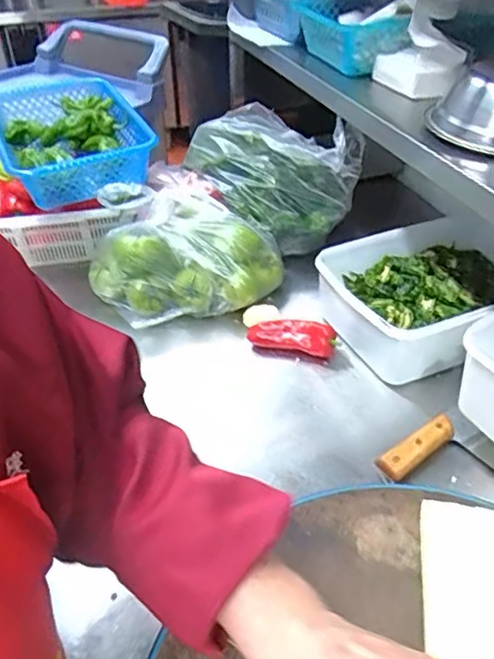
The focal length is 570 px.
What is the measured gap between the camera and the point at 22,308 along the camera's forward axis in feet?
0.899

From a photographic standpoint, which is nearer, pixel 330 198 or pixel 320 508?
pixel 320 508

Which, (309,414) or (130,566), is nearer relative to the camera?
(130,566)

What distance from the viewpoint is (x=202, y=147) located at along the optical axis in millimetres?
1018

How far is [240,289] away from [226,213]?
0.431ft

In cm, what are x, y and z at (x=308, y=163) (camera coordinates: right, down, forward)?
(10.1, -27.3, 93.3)

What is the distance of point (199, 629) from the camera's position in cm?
29.5

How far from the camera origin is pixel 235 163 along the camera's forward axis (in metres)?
0.956

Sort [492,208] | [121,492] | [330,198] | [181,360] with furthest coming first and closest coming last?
[330,198], [181,360], [492,208], [121,492]

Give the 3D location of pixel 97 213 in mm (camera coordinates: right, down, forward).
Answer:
(-238, -185, 904)

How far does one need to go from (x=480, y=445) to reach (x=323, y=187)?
506 mm

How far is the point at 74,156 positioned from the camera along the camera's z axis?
896mm

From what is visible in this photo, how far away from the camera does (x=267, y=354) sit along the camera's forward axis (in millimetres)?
805

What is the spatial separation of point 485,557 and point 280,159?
71.1 centimetres

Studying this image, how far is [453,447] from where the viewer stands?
25.49 inches

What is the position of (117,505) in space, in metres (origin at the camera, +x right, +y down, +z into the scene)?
(-0.071, 0.096, 0.311)

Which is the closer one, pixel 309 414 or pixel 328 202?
pixel 309 414

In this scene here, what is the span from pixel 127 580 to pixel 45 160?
73.6cm

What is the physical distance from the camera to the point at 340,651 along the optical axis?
10.33 inches

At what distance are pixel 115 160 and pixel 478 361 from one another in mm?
605

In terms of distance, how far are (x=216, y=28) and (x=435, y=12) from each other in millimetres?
987

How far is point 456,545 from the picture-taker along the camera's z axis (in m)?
0.458

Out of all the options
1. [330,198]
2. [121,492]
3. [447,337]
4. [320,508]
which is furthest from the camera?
[330,198]
